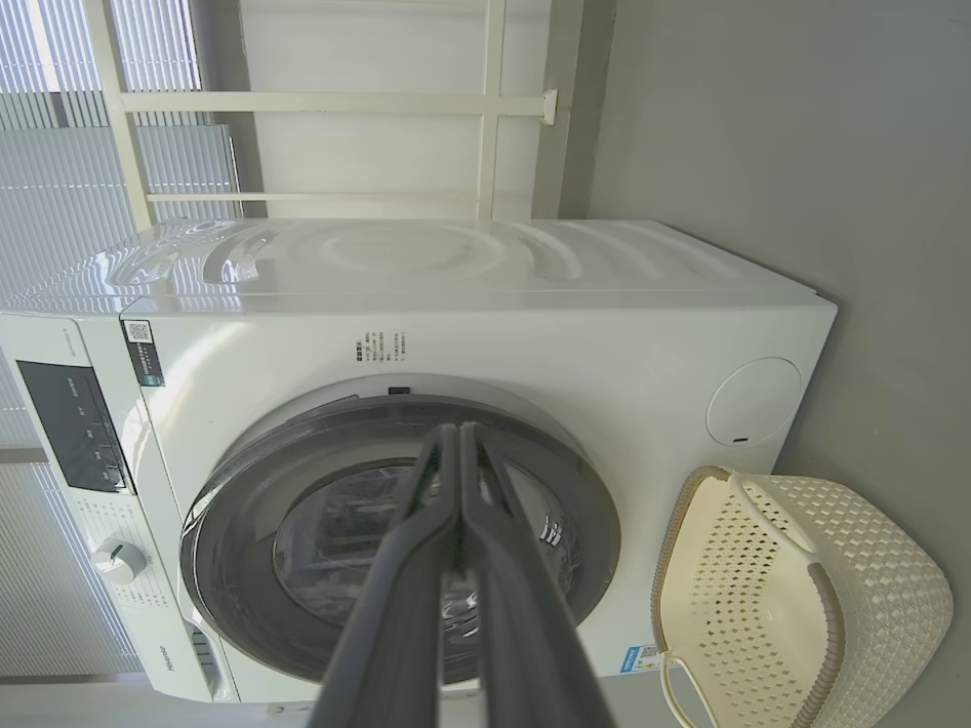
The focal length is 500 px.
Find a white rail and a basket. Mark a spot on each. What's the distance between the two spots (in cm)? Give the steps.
White rail: at (487, 106), depth ≈ 95.9 cm
Basket: at (834, 562), depth ≈ 35.5 cm
Gap in the image plane ≈ 66.4 cm
Depth gap = 95.9 - 35.5 = 60.4 cm
Straight-line distance = √(gap in the image plane² + depth gap²) = √(66.4² + 60.4²) = 89.8 cm
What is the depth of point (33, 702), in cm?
169.8
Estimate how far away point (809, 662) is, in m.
0.515
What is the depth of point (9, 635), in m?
1.605
